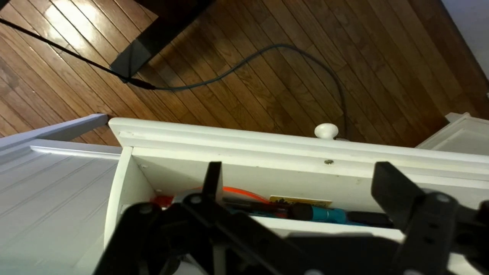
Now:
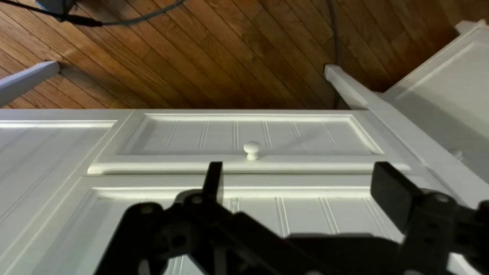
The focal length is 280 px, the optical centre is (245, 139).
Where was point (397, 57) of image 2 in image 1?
[398, 138]
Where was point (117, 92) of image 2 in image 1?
hidden
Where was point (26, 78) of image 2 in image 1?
[84, 124]
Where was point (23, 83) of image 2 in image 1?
[81, 127]
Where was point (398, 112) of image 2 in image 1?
hidden
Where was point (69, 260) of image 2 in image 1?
hidden
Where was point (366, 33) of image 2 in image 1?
[371, 115]
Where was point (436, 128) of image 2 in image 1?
hidden
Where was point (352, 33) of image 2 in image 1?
[358, 114]
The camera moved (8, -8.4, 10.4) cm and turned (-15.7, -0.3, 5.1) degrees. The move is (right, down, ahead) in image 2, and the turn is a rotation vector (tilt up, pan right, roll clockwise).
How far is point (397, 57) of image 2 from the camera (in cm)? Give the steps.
Match in image 1: (398, 138)
Lens distortion: small
With the camera's turn undone = (398, 138) rotated by (15.7, 0.3, -5.1) degrees = (403, 44)
Shift in y = 44 - 57 = -13 px
Pixels from centre = 44 - 139 = -95 px
Depth = (focal length × move down - pixels from centre × move ahead) / shift = (280 × (-8.4) - (-95) × 10.4) / (-13) = (-2352 - (-988)) / (-13) = -1364 / (-13) = 104.9 cm
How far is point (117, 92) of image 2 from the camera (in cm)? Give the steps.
Match in image 1: hidden, so can't triangulate
Depth ≈ 104.9 cm
